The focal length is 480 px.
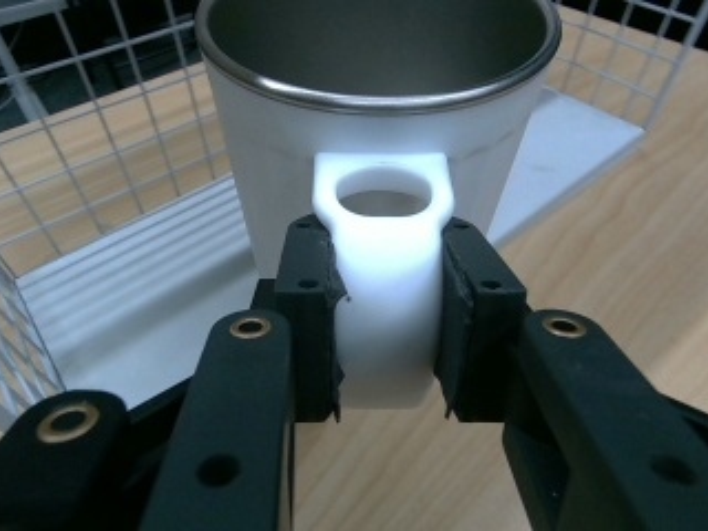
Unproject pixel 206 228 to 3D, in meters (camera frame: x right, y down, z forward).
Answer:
(-0.086, -0.021, 0.278)

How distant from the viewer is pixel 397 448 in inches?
8.23

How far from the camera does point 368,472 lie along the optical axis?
20.2 centimetres

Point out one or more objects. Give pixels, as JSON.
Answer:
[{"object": "mug", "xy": [379, 133]}]

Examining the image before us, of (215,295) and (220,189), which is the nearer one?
(215,295)

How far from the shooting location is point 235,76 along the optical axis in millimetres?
93

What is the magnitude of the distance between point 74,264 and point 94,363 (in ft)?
0.228

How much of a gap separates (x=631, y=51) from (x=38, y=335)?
0.518 m

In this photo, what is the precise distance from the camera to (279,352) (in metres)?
0.067

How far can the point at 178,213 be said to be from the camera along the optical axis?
0.287 metres

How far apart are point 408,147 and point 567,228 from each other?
0.235 metres

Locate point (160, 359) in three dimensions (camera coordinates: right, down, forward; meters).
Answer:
(-0.091, 0.044, 0.222)

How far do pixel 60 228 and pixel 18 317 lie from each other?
3.03 inches

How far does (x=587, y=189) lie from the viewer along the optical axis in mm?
321

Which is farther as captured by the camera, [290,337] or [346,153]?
[346,153]

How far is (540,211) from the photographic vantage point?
291mm

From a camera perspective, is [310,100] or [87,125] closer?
[310,100]

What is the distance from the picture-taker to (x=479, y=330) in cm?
7.8
